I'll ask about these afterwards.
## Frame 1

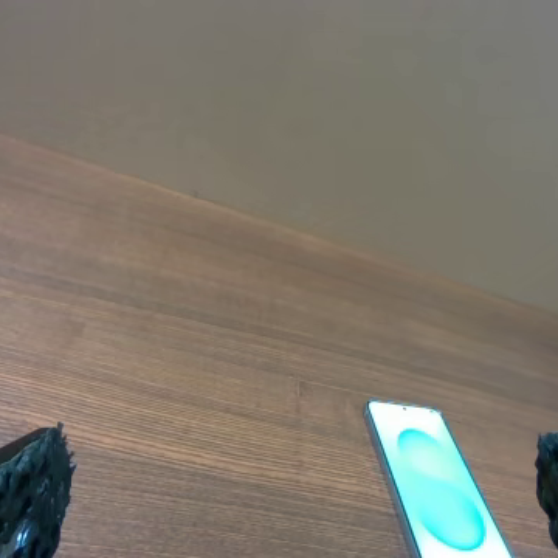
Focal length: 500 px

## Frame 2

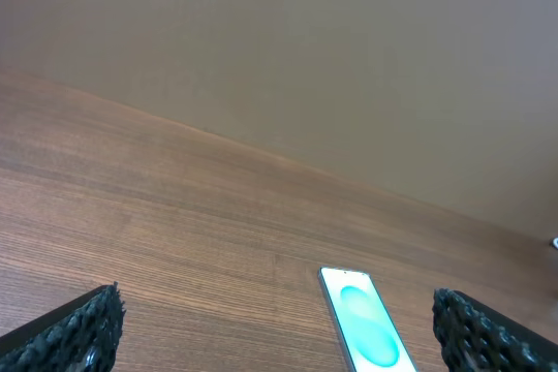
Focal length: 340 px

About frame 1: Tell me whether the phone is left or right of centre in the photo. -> Right.
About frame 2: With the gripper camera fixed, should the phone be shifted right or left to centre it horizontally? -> Left.
